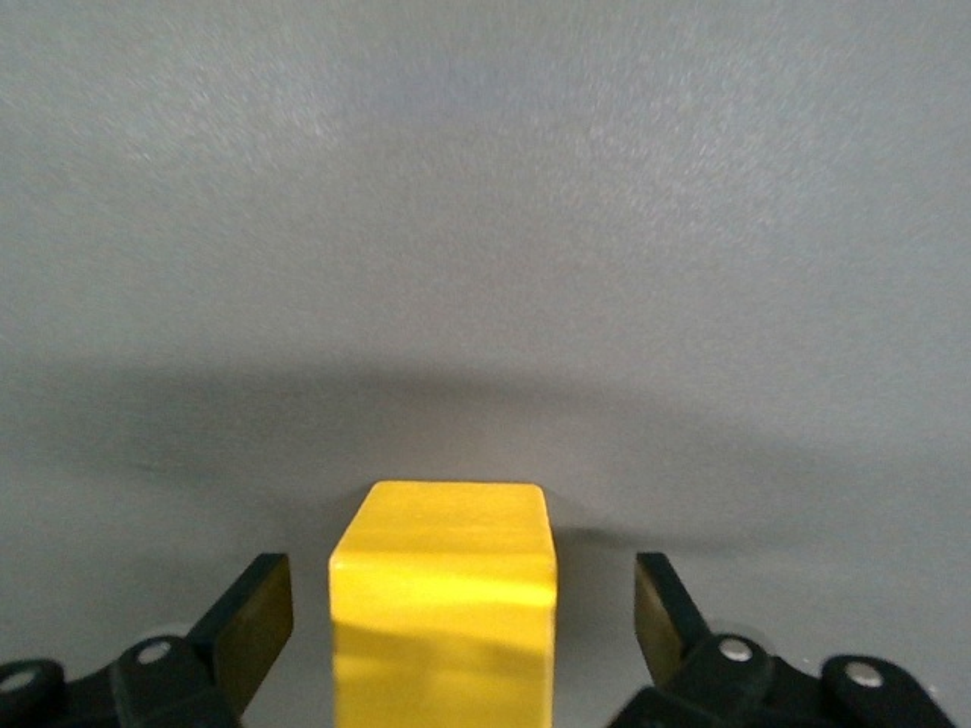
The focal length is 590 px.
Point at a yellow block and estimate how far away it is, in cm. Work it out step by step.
Location: (443, 567)
Opposite edges: (331, 605), (554, 605)
Apparent size = 554 - 331 = 223 px
True size ≈ 4.7 cm
Distance = focal length * true size / apparent size = 590 * 4.7 / 223 = 12.4 cm
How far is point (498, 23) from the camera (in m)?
0.156
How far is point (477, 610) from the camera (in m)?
0.123
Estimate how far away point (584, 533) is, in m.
0.177
